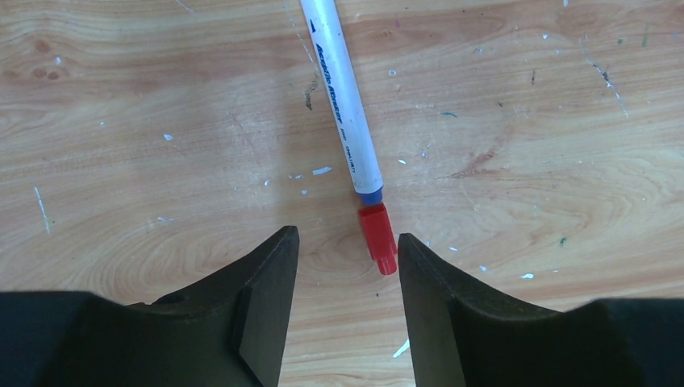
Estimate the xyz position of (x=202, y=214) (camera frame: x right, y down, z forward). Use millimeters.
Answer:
(-70, 8, 167)

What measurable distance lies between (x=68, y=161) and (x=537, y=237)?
0.756ft

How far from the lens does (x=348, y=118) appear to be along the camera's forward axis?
0.482ft

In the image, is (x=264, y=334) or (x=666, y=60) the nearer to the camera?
(x=264, y=334)

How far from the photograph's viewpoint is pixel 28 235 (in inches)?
6.49

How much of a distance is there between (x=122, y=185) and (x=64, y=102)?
4.1 centimetres

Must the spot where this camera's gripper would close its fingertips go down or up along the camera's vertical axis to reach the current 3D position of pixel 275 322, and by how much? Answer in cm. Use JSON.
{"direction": "down", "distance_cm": 2.0}

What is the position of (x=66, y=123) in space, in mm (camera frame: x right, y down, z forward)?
(-123, -32, 151)

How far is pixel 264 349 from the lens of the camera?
96mm

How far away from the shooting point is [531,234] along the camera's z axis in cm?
18.0

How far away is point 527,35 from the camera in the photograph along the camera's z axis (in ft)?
0.496

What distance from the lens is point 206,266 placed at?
0.574ft

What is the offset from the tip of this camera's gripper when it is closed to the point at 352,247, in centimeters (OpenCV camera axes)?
(0.3, 0.7, 2.7)

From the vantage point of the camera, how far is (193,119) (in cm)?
15.4

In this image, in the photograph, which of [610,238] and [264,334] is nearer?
[264,334]

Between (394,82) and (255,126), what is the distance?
65mm

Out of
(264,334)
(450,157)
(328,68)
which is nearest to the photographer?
(264,334)

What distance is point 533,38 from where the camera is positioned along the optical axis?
5.97 inches

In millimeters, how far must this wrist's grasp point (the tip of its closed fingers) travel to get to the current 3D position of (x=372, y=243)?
22

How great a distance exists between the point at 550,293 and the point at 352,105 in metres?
0.151

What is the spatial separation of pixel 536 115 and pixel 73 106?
208 mm

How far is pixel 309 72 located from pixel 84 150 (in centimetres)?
10.7

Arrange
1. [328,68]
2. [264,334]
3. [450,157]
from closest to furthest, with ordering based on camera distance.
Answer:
[264,334]
[328,68]
[450,157]

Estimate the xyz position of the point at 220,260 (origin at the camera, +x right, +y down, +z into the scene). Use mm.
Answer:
(-64, 32, 175)

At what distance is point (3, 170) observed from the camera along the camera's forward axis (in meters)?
0.155

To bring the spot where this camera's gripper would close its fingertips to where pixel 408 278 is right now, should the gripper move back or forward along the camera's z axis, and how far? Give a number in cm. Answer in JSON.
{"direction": "back", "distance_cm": 3.0}

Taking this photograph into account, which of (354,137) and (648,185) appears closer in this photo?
(354,137)
